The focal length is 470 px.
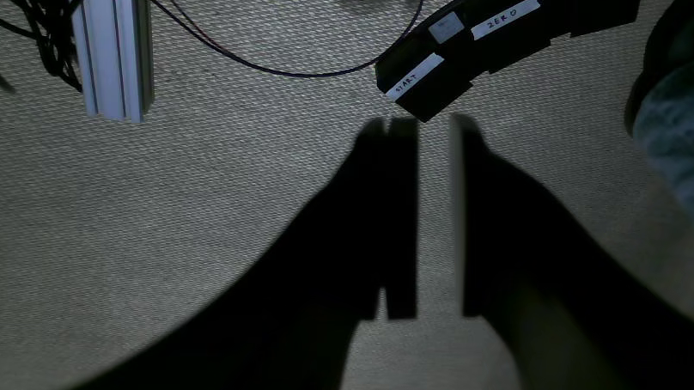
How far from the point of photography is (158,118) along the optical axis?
0.816 m

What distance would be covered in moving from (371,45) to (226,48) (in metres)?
0.219

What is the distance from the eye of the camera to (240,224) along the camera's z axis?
0.990 metres

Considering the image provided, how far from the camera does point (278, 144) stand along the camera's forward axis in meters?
0.860

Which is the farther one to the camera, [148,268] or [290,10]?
[148,268]

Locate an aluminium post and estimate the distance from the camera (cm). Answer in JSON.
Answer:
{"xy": [106, 21], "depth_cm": 63.7}

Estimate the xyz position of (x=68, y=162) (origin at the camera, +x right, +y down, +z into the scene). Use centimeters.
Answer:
(-45.4, -5.7, 86.9)

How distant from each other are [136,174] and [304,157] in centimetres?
28.5

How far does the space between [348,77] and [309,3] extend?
133 mm

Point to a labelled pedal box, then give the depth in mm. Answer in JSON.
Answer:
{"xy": [514, 21], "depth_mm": 642}

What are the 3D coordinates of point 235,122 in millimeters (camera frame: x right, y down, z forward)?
(-181, -124, 825)

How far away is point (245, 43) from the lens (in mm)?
731

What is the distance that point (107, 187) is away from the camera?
90.6cm

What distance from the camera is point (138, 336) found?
1214mm

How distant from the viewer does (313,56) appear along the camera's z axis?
74.8 centimetres

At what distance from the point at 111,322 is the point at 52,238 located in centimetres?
27.6

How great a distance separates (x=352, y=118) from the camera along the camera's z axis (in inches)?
32.67

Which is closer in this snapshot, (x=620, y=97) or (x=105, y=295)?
(x=620, y=97)
